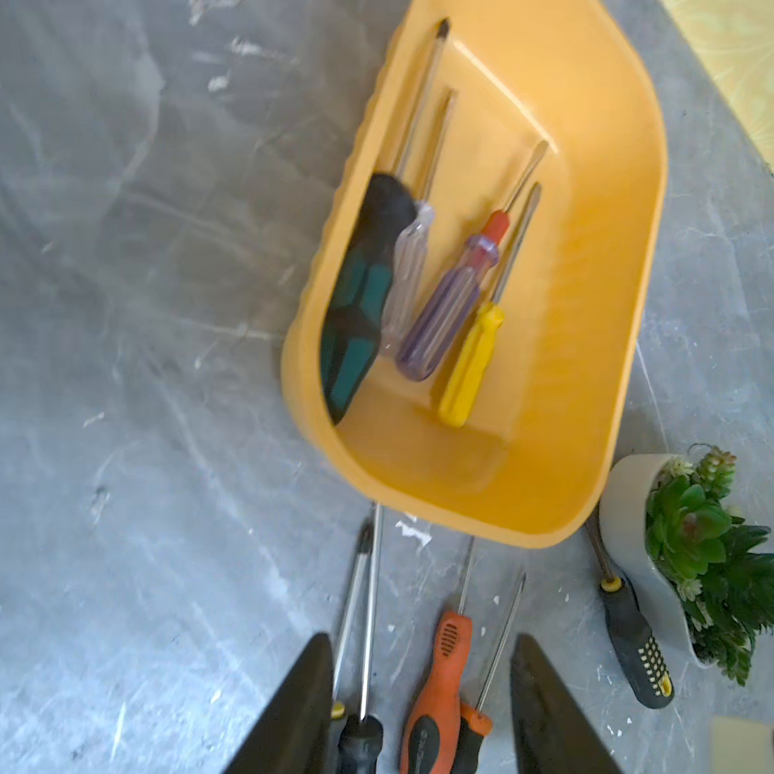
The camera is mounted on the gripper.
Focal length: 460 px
In the pointing direction, the distance still to close between the jaws and the white succulent dish at pixel 627,512 is 0.177 meters.
The left/right gap between the gripper fingers and the white succulent dish at pixel 627,512 measures 0.140 meters right.
